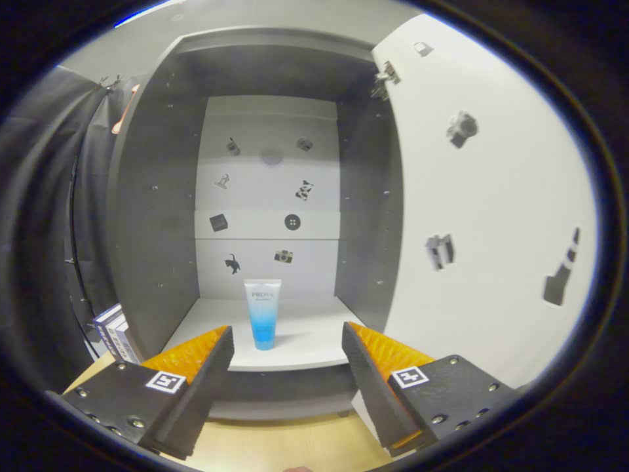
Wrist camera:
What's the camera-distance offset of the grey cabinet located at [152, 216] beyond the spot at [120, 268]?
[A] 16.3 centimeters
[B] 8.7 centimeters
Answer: [B] 8.7 centimeters
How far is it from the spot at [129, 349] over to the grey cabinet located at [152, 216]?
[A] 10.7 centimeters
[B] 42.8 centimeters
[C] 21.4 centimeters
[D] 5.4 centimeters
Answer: [B] 42.8 centimeters
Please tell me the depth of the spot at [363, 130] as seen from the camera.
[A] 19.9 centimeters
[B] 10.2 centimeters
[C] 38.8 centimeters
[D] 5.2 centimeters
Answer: [C] 38.8 centimeters
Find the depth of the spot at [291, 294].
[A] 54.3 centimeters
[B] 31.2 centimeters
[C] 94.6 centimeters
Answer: [A] 54.3 centimeters
